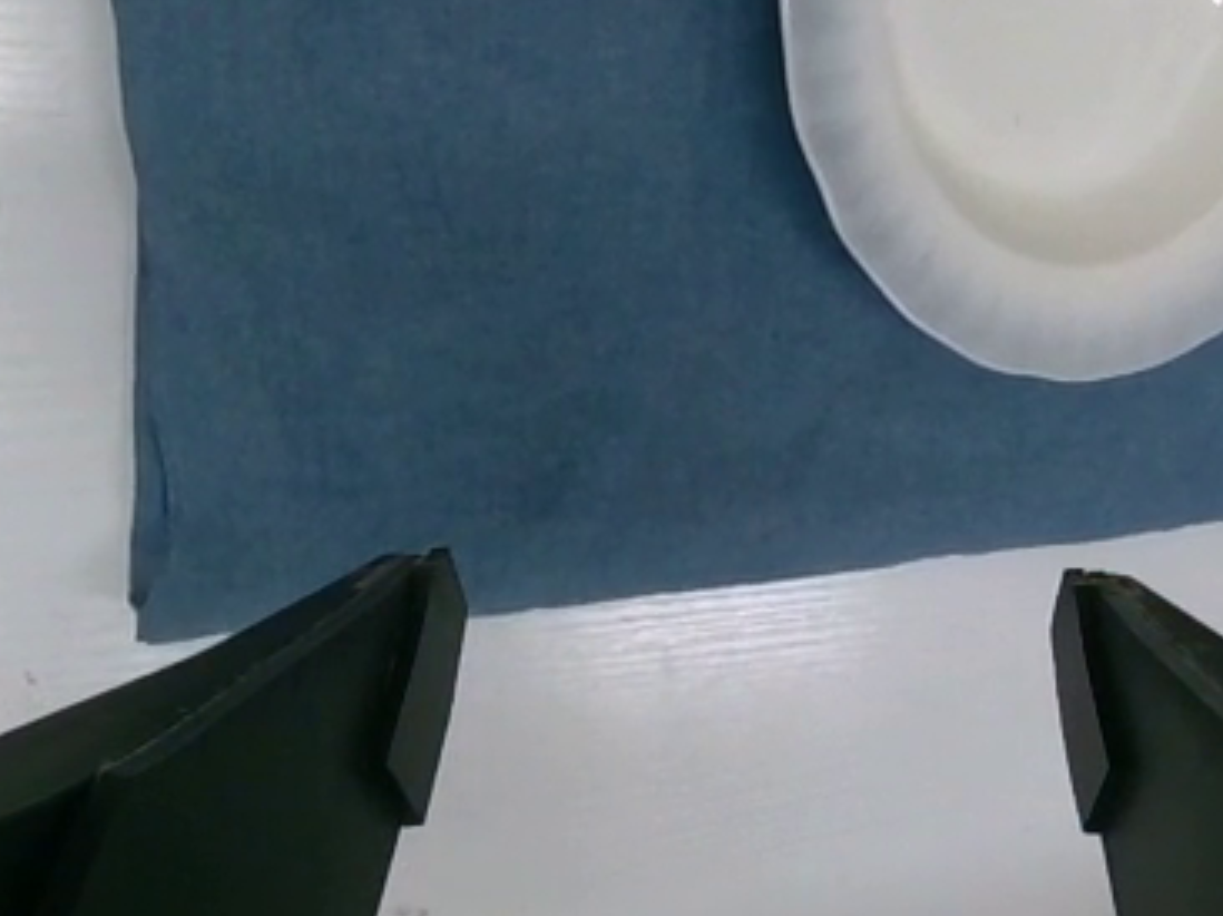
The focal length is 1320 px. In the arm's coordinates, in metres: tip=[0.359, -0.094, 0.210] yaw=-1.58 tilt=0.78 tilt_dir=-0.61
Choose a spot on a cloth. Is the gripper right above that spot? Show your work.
Cloth: at (502, 285)
Where the gripper would land: (388, 329)
Offset right in the picture ≈ 0.028 m
Offset up in the picture ≈ 0.009 m
Picture right, in the arm's axes = (cos(yaw), sin(yaw)) = (cos(-1.58), sin(-1.58)) = (-0.009, -1.000)
Picture up, in the arm's axes = (-sin(yaw), cos(yaw)) = (1.000, -0.009)
Move = offset right × picture right + offset up × picture up = 0.028 × (-0.009, -1.000) + 0.009 × (1.000, -0.009) = (0.009, -0.028) m
New position = tip + move = (0.359, -0.094) + (0.009, -0.028) = (0.368, -0.122) m
Distance to move = √(0.009² + (-0.028)²) = 0.029 m
Lined up (within 0.02 m)? 0.029 ≥ 0.02, so no
